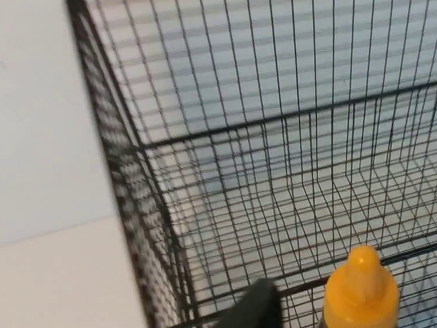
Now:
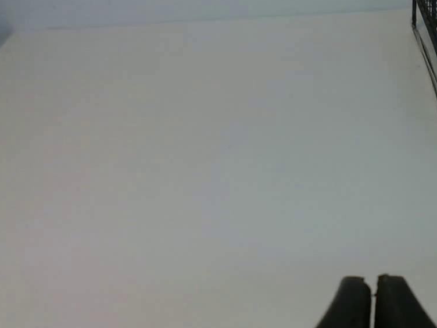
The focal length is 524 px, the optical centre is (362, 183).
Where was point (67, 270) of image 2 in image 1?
out of view
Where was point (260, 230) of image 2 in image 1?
out of view
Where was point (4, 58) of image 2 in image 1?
out of view
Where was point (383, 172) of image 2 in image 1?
out of view
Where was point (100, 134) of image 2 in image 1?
out of view
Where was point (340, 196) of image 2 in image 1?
out of view
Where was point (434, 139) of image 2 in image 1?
out of view
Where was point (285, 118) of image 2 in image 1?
out of view
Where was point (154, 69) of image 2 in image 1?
out of view
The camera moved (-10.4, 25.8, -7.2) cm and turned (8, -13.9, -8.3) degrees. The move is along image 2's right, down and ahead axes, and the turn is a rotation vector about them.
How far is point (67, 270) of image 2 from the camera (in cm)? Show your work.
In image 1: out of view, so can't triangulate
Estimated depth ≈ 29.9 cm
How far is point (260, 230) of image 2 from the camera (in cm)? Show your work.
In image 1: out of view, so can't triangulate
Estimated depth ≈ 32.4 cm
